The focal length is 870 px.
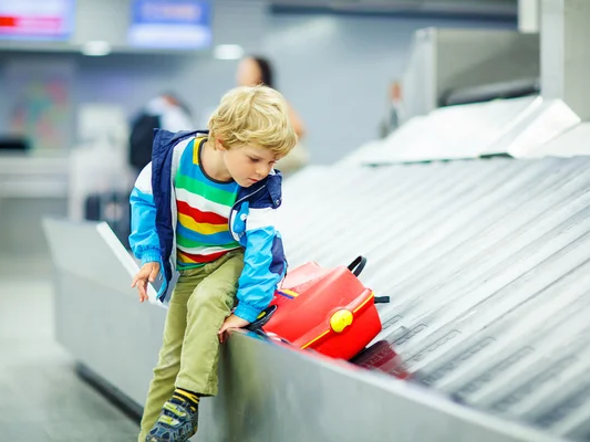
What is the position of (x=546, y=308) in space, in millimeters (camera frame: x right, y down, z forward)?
(628, 220, 2173)

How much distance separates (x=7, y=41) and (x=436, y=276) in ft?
32.1

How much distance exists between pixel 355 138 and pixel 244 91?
467 inches

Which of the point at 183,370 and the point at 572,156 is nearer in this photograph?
the point at 183,370

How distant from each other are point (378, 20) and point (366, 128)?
1.72 m

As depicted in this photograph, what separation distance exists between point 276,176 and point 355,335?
47 cm

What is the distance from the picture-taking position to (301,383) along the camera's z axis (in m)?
1.93

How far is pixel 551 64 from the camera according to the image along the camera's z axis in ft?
13.6

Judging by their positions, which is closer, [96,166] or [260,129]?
[260,129]

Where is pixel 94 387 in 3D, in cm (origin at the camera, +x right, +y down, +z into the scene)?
(-94, 79, 413)

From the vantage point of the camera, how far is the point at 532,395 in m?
1.82

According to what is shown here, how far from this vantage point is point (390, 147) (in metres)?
5.20

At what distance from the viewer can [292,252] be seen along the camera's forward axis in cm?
362

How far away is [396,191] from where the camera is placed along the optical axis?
4017 mm

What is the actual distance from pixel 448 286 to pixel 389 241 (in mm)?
709

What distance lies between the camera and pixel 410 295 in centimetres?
268

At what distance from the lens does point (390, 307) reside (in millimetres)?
2660

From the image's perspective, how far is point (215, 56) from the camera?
1276 centimetres

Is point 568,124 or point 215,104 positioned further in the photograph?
point 215,104

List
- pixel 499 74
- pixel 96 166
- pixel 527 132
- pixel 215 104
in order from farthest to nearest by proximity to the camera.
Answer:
pixel 215 104 → pixel 96 166 → pixel 499 74 → pixel 527 132

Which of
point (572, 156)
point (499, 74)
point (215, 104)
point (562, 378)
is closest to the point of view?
point (562, 378)

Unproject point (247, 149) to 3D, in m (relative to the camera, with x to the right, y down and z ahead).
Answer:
(-0.12, -0.18, 2.15)

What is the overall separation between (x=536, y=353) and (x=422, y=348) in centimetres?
35
